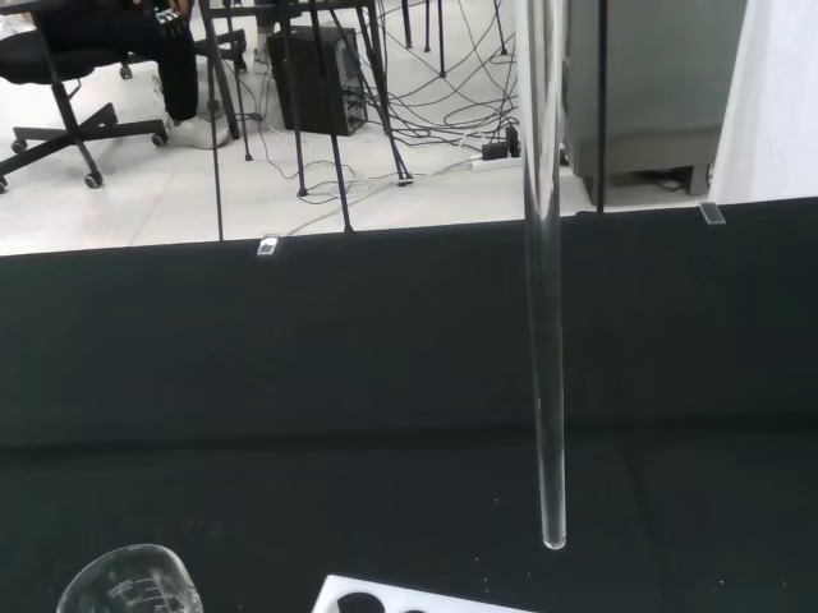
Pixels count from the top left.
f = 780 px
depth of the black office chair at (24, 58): 2.601 m
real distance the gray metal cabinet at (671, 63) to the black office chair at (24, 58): 2.040 m
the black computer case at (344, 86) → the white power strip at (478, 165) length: 0.651 m
